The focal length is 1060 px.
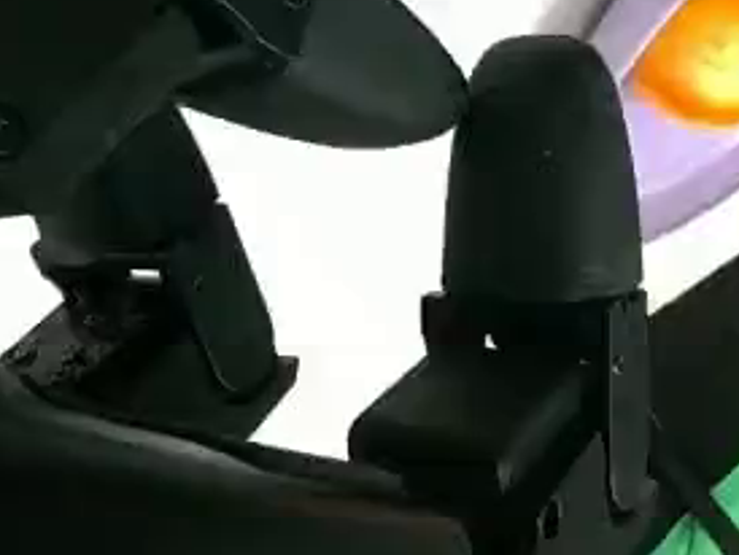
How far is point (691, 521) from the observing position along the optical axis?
35.17 inches

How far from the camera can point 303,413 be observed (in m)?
0.427

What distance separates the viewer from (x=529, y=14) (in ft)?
0.937

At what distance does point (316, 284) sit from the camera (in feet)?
1.114

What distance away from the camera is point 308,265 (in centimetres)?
32.7

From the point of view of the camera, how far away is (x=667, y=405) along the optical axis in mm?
913

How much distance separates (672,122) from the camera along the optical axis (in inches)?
15.53
